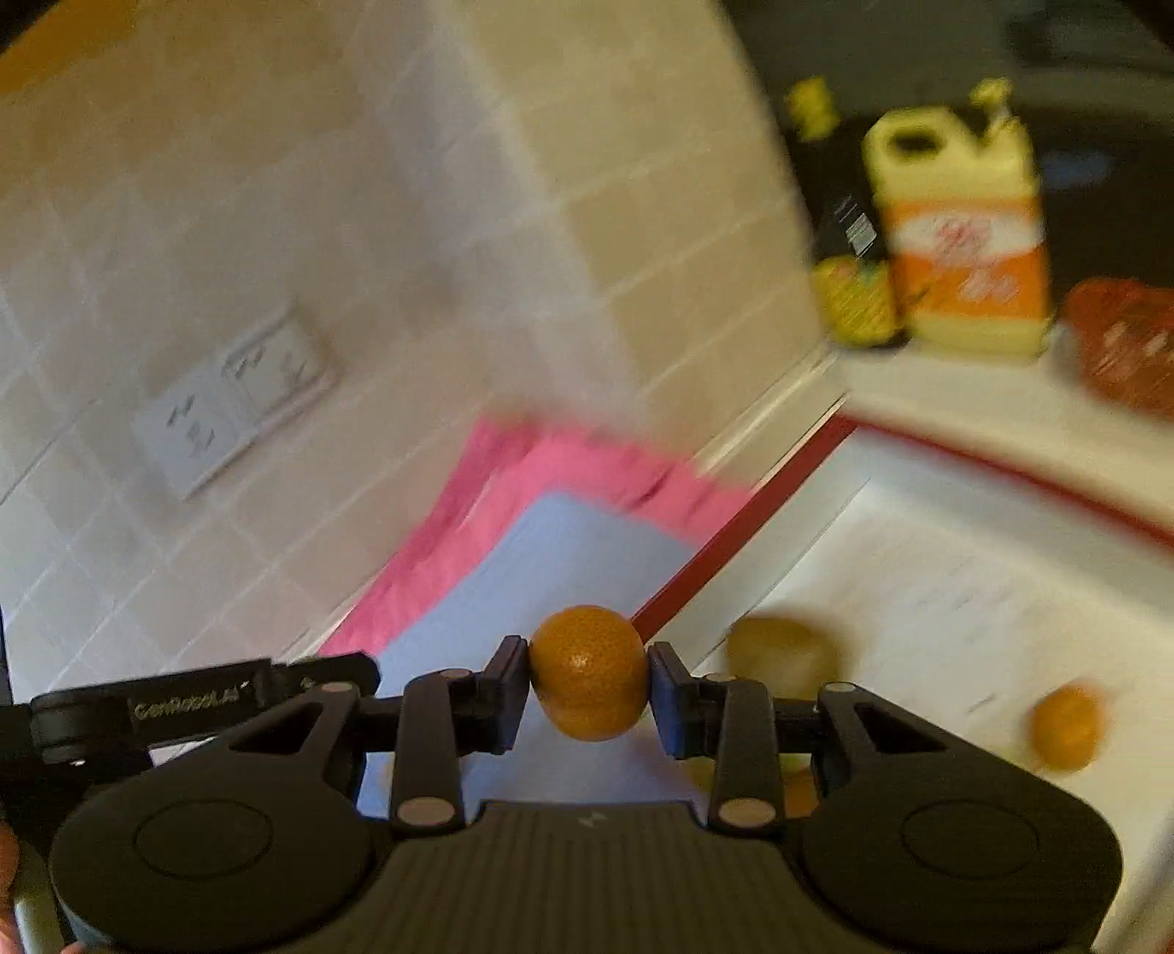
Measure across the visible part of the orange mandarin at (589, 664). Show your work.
True span ≈ 3.3 cm
Edge pixels: (583, 605), (597, 741)
Span in pixels = sqrt((597 - 583)^2 + (741 - 605)^2) = 137 px
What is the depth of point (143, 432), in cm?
32.4
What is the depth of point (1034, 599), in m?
0.220
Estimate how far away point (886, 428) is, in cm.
28.2
